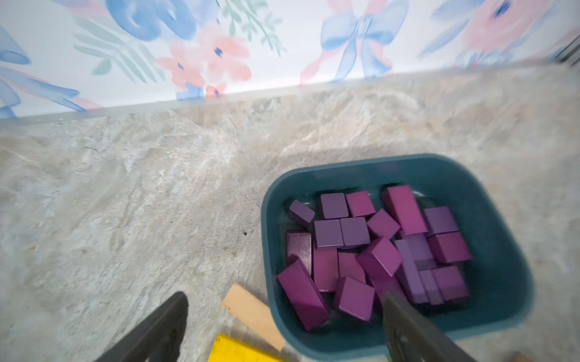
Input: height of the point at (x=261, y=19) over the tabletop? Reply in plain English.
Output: It's 9.5 centimeters up.
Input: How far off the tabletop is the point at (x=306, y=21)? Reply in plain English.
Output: It's 8.7 centimeters up.
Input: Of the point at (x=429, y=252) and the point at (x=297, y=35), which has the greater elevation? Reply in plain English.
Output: It's the point at (x=297, y=35).
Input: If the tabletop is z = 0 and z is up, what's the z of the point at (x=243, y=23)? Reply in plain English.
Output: It's 9.1 centimeters up.
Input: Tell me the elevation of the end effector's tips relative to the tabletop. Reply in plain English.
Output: The drop is 15.2 centimeters.
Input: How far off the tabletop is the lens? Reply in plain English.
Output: It's 25.9 centimeters up.
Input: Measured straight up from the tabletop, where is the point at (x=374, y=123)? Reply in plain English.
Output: It's 0.0 centimeters up.
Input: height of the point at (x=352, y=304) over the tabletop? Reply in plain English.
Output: It's 4.4 centimeters up.
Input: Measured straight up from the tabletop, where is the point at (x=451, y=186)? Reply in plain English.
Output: It's 4.6 centimeters up.
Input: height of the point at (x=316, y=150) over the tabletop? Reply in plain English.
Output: Its height is 0.0 centimeters.
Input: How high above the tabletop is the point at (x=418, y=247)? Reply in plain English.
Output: It's 2.0 centimeters up.
